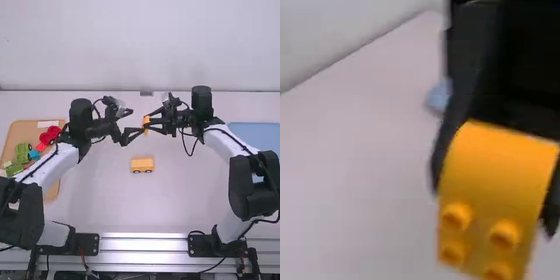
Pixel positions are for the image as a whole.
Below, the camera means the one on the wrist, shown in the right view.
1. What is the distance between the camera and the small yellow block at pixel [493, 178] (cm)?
10 cm
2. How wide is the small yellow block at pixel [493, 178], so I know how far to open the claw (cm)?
3 cm
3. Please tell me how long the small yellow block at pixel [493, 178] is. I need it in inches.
2 in
